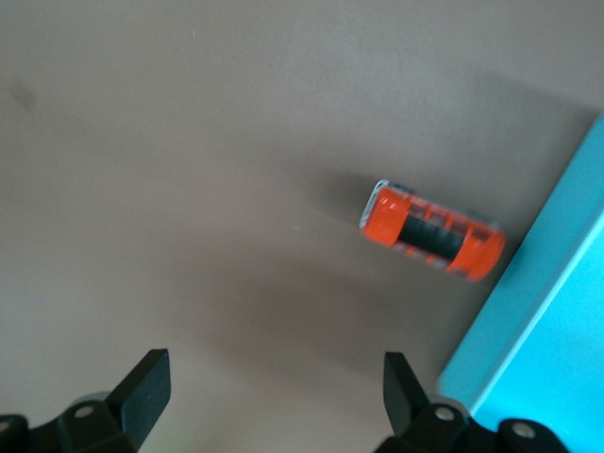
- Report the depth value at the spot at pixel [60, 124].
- Its depth is about 40 cm.
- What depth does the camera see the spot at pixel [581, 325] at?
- Its depth is about 35 cm.
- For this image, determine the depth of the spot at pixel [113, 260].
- 43 cm, roughly.
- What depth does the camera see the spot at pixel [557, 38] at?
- Roughly 29 cm.
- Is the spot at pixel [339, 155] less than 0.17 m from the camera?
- Nope.
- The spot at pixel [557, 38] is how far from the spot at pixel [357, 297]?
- That's roughly 28 cm.
